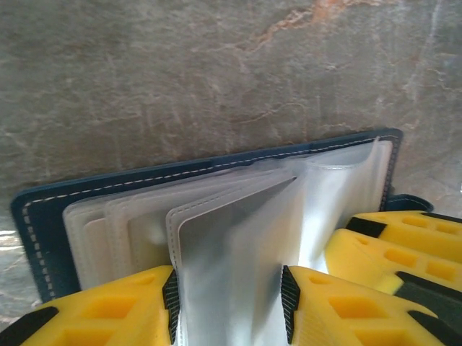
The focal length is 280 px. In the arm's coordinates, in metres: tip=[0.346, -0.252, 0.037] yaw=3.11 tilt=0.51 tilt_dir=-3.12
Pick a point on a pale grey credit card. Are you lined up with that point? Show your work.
Pale grey credit card: at (231, 237)
Spot straight below the gripper: (219, 262)
Error right in the picture ≈ 0.006 m
Error up in the picture ≈ 0.008 m
Picture right, in the arm's axes = (cos(yaw), sin(yaw)) = (cos(3.11), sin(3.11)) = (-1.000, 0.032)
Picture up, in the arm's axes = (-sin(yaw), cos(yaw)) = (-0.032, -1.000)
Move = error right · picture right + error up · picture up = 0.006 · (-1.000, 0.032) + 0.008 · (-0.032, -1.000) = (-0.006, -0.008) m
Goal = tip + move = (0.346, -0.252) + (-0.006, -0.008) = (0.340, -0.260) m
Length of the move = √((-0.006)² + (-0.008)²) = 0.010 m
Lined up (within 0.02 m)? 0.010 < 0.02, so yes
